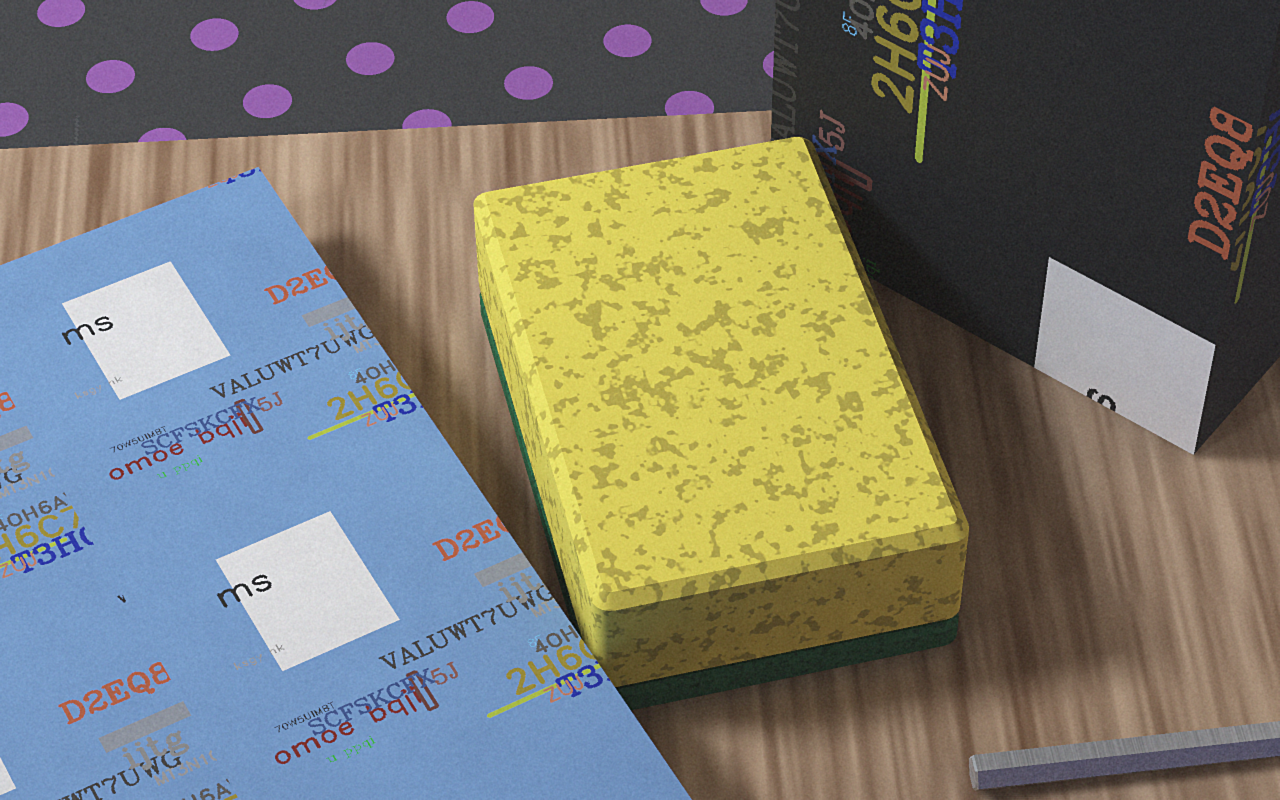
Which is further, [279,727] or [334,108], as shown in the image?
[334,108]

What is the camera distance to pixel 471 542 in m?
0.49

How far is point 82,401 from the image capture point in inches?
20.05

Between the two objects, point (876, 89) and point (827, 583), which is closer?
point (827, 583)

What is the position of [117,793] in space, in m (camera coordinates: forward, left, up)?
(0.458, 0.077, -0.058)

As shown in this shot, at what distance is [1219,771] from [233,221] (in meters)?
0.19

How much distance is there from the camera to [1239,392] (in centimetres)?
52.4

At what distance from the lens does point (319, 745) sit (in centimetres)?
46.4

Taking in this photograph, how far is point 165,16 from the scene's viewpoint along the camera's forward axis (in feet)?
1.96

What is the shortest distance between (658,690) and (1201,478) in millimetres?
102

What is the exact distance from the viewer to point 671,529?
473 mm

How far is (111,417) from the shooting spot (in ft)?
1.66

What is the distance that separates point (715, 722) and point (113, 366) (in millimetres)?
118

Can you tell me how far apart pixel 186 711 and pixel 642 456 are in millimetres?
80

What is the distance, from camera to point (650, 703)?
19.12 inches

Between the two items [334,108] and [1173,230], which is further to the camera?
[334,108]

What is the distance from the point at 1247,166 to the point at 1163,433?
6.6 cm

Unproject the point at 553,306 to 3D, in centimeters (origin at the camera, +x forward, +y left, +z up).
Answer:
(50.4, 1.4, 1.5)

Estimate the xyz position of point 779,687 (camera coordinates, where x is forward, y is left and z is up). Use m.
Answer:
(0.490, -0.022, -0.045)

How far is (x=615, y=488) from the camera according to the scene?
47.9 cm

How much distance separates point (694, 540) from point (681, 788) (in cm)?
3.9

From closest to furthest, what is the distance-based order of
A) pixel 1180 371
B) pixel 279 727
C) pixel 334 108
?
pixel 279 727 → pixel 1180 371 → pixel 334 108

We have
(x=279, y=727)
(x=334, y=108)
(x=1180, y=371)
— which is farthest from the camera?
(x=334, y=108)
